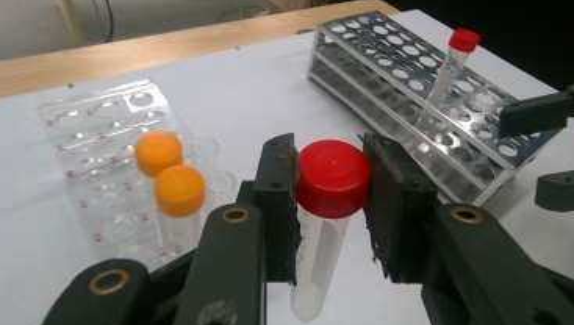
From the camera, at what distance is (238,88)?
393 mm

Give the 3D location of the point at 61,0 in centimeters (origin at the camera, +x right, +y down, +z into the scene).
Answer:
(-92.9, -66.9, 140.0)

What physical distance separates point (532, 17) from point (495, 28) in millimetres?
101

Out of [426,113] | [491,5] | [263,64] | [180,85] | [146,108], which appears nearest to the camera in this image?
[146,108]

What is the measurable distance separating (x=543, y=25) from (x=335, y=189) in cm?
110.2

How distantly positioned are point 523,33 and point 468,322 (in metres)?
1.137

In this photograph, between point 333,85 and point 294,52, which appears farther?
point 294,52

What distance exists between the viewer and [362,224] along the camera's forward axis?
293 mm

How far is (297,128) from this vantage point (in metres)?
0.362

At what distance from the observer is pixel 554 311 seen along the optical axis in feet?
0.152

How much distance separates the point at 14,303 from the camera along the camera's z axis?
214 mm

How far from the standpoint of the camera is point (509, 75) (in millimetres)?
521

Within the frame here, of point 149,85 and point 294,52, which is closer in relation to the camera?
point 149,85

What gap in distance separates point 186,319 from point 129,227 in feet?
0.506

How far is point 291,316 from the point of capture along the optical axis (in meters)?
0.233

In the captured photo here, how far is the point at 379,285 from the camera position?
0.257 meters

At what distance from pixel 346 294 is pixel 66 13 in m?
1.696

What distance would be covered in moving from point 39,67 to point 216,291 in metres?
0.460

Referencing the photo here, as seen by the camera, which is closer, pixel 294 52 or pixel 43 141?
pixel 43 141

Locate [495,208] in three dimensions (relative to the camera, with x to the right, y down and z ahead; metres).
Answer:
(0.204, 0.045, 0.327)

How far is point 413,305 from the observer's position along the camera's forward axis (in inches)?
9.85

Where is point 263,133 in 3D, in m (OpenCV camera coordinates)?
(-0.024, -0.030, 0.349)

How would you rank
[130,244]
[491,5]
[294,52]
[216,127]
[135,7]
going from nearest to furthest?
[130,244]
[216,127]
[294,52]
[491,5]
[135,7]
